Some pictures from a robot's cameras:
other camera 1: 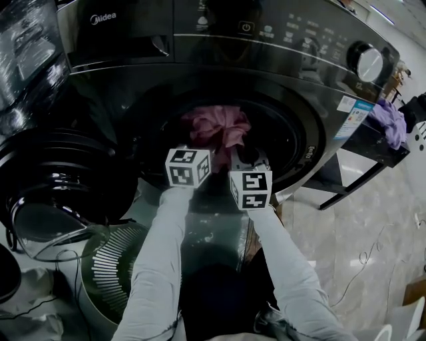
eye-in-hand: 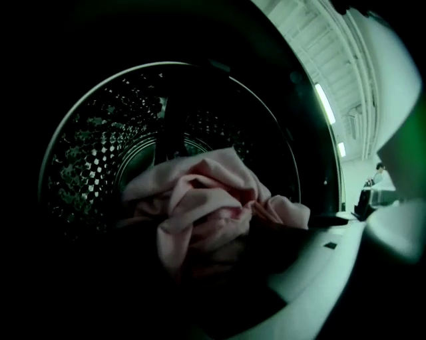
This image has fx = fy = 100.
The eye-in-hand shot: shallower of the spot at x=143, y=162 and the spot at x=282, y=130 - the spot at x=282, y=130
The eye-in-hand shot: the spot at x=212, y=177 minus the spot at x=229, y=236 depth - 2 centimetres
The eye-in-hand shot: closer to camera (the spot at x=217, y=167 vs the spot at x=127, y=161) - the spot at x=217, y=167
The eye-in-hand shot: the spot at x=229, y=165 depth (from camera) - 10 centimetres
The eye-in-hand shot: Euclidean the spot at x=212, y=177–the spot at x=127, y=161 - 40 centimetres
